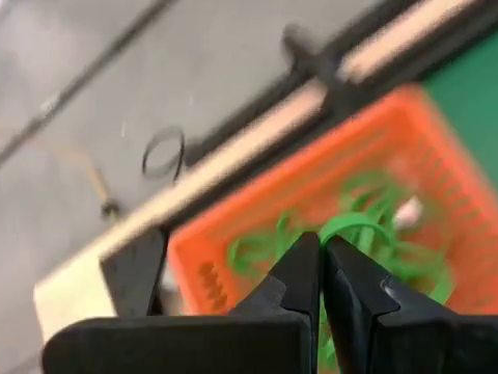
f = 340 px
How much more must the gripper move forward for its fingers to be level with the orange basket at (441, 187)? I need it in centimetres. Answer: about 6.7 cm
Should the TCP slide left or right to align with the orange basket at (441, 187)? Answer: right
